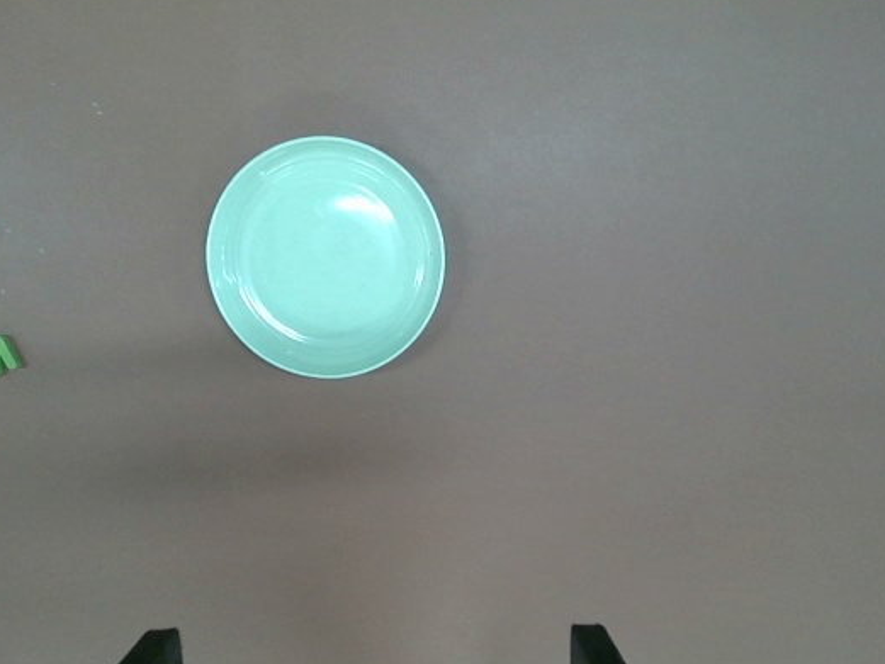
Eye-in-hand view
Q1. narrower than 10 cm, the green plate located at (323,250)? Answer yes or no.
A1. No

